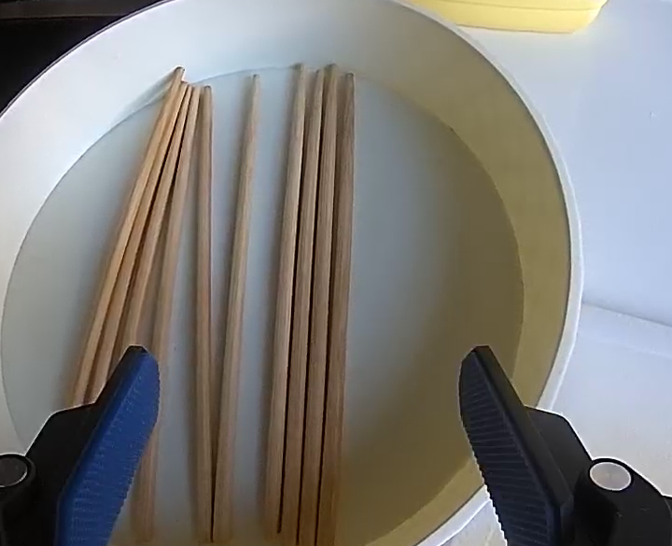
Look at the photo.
Query: What depth does the camera see the surface at column 660, row 156 at?
A. 47.8 centimeters B. 27.5 centimeters
Result: B
Query: Order the surface at column 75, row 181 and the basin at pixel column 551, row 261 by distance to the camera: which is closest?
A. the surface at column 75, row 181 B. the basin at pixel column 551, row 261
Result: B
Query: Distance of the surface at column 456, row 293 from the lens?
A. 24.3 centimeters B. 42.0 centimeters
Result: A
Query: I'm trying to figure out if the surface at column 107, row 440 or the surface at column 17, row 196 is closer to the camera. Which?
A. the surface at column 107, row 440 B. the surface at column 17, row 196
Result: A
Query: Looking at this photo, what's the depth of the surface at column 507, row 455?
A. 4.4 centimeters B. 8.6 centimeters C. 2.3 centimeters D. 16.5 centimeters
Result: B
